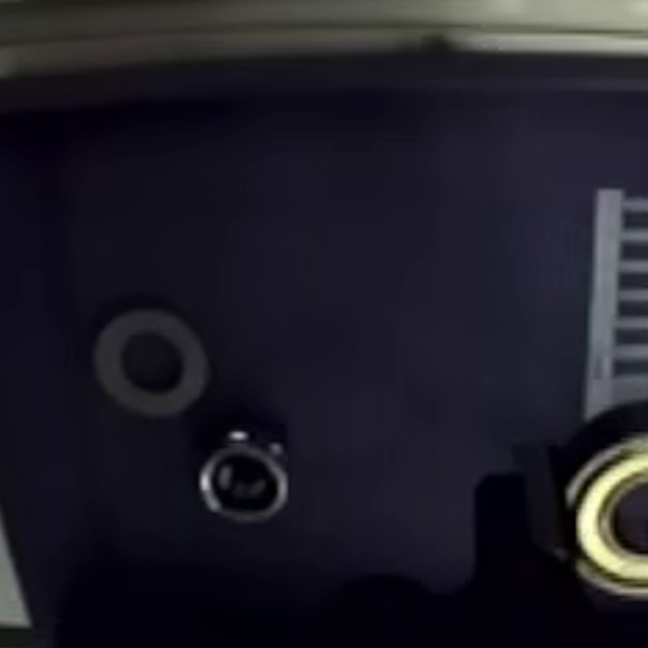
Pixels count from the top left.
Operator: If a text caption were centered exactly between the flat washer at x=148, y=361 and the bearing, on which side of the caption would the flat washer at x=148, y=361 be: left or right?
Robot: left
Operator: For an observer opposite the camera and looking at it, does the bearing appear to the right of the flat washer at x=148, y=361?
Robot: no
